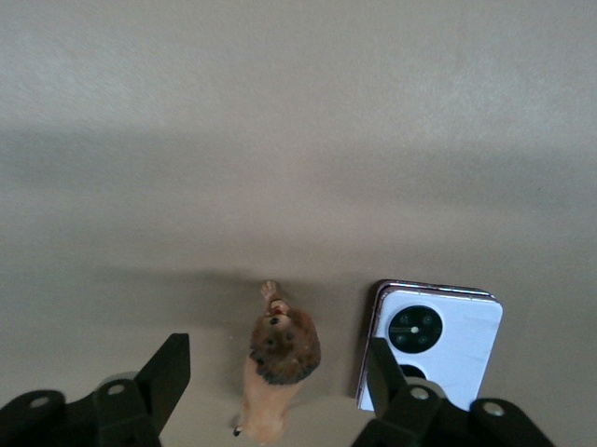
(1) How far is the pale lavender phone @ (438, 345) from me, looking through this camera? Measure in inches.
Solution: 8.3 inches
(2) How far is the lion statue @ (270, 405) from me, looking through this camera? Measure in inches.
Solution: 7.0 inches
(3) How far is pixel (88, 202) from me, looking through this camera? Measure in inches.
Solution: 8.0 inches
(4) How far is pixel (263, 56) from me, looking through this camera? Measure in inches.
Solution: 7.3 inches
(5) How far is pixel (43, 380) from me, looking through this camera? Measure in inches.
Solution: 9.1 inches
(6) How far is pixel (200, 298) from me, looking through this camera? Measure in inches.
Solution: 8.6 inches
